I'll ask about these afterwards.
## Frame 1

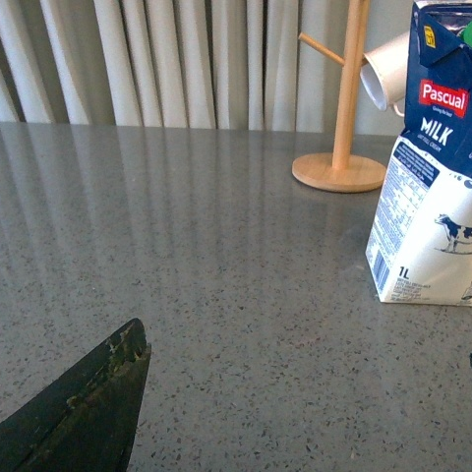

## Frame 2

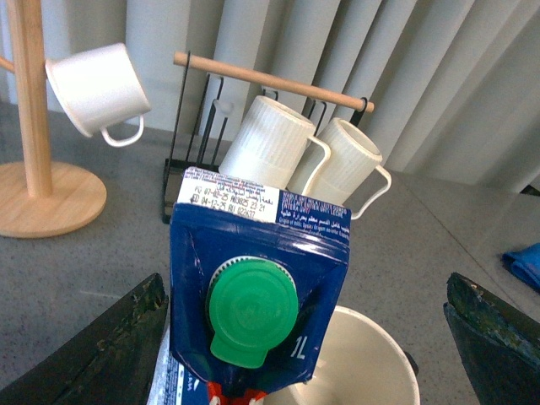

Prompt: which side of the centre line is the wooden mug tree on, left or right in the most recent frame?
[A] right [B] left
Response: B

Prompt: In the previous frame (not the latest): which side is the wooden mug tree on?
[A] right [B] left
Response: A

